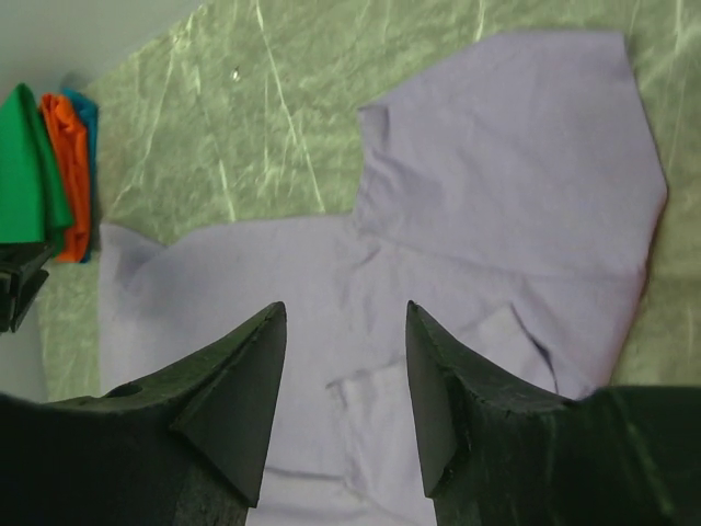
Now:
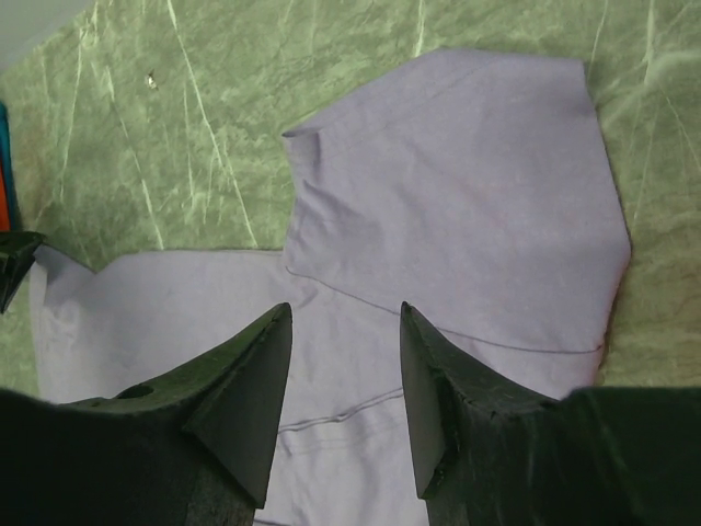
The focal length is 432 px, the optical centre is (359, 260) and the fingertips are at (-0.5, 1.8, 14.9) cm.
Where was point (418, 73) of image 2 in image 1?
[479, 53]
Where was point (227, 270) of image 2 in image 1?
[294, 235]
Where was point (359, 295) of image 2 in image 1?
[420, 246]
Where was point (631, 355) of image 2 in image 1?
[670, 285]
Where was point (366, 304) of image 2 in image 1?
[426, 254]
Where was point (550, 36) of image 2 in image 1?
[593, 18]
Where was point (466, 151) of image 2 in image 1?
[519, 115]
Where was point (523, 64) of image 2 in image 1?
[571, 38]
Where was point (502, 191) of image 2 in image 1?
[551, 147]
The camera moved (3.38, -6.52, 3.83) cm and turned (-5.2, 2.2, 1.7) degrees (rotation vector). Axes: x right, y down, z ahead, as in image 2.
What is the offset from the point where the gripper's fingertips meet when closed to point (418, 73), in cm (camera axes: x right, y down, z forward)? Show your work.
Same point in image 1: (479, 53)
Lens distortion: small
Corrected for the turn = (479, 53) rotated by (5.2, -2.2, -1.7) degrees = (460, 1)
Disparity in y = 1 - 73 = -72 px
Pixels from centre = 1 - 260 = -259 px
Depth = (focal length · move down - pixels from centre · move ahead) / disparity = (432 · (-6.52) - (-259) · 3.83) / (-72) = (-2816.64 - (-991.97)) / (-72) = -1824.67 / (-72) = 25.3 cm
Right of the camera = (x - centre x) · depth / focal length = (418 - 359) · 25.3 / 432 = 3.5 cm
Down from the camera = (y - centre y) · depth / focal length = (73 - 260) · 25.3 / 432 = -11.0 cm
From the fingertips = (right, down, depth) - fingertips = (3.5, -11.0, 25.3) - (-0.5, 1.8, 14.9) = (4.0, -12.8, 10.4) cm
If I closed now, would that point be between the fingertips? no
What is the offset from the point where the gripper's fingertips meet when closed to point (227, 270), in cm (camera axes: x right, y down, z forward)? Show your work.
Same point in image 1: (294, 235)
Lens distortion: small
Corrected for the turn = (294, 235) rotated by (5.2, -2.2, -1.7) degrees = (275, 197)
Disparity in y = 197 - 270 = -73 px
Pixels from centre = 197 - 260 = -63 px
Depth = (focal length · move down - pixels from centre · move ahead) / disparity = (432 · (-6.52) - (-63) · 3.83) / (-73) = (-2816.64 - (-241.29)) / (-73) = -2575.35 / (-73) = 35.3 cm
Right of the camera = (x - centre x) · depth / focal length = (227 - 359) · 35.3 / 432 = -10.8 cm
Down from the camera = (y - centre y) · depth / focal length = (270 - 260) · 35.3 / 432 = 0.8 cm
From the fingertips = (right, down, depth) - fingertips = (-10.8, 0.8, 35.3) - (-0.5, 1.8, 14.9) = (-10.3, -1.0, 20.4) cm
If I closed now, would that point be between the fingertips? no
